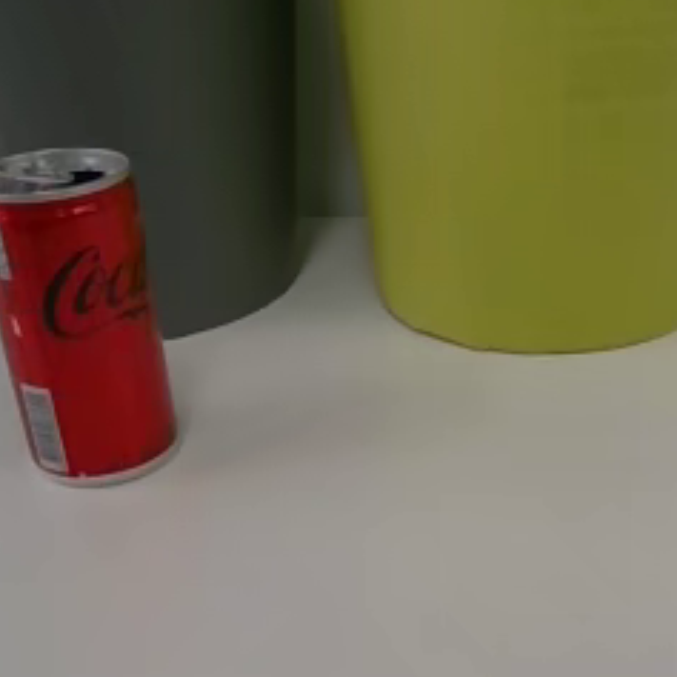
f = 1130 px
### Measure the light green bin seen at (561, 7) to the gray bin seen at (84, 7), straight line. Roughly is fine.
176 millimeters

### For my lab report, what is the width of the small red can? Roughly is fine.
49 millimeters

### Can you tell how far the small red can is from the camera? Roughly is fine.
355 millimeters

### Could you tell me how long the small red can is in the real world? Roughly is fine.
110 millimeters

